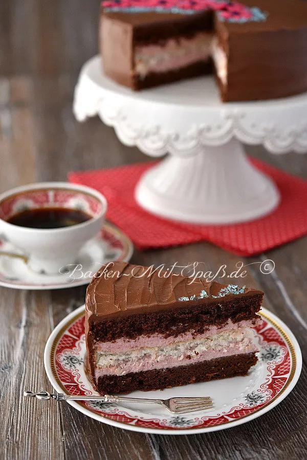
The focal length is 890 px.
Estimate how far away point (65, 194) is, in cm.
84.2
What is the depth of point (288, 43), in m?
0.86
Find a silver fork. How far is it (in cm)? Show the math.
Position in the image: (166, 404)
Endpoints: (23, 394), (212, 405)
Size in the image = sqrt((212 - 23)^2 + (405 - 394)^2) = 189 px
True size: about 13.5 cm
Depth = focal length * true size / size in the image = 890 * 13.5 / 189 = 63.6 cm
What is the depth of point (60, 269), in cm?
80.7
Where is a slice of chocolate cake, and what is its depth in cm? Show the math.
Position in the image: (165, 329)
Endpoints: (85, 327), (253, 332)
Size in the image = sqrt((253 - 85)^2 + (332 - 327)^2) = 168 px
True size: about 12.6 cm
Depth = focal length * true size / size in the image = 890 * 12.6 / 168 = 66.8 cm
